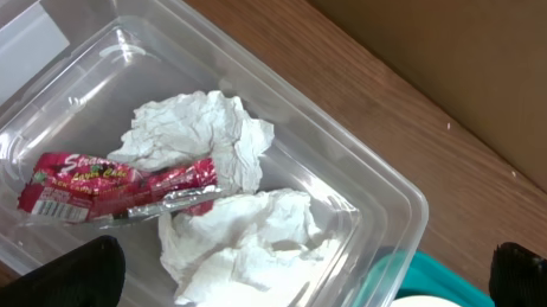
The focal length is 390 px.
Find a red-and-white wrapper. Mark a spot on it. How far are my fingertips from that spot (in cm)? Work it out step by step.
Where the fingertips would meet: pixel (306, 258), depth ≈ 9.5 cm
Red-and-white wrapper: pixel (85, 187), depth ≈ 28.8 cm
Ahead = object depth - fingertip depth = 28.8 - 9.5 = 19.3 cm
Right of the fingertips ≈ -16.8 cm
Down from the fingertips ≈ 1.6 cm
Distance = √(ahead² + right² + down²) = √(19.3² + (-16.8)² + 1.6²) = 25.6 cm
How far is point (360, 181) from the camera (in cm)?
33.7
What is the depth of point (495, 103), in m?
0.383
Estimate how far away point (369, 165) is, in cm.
28.9
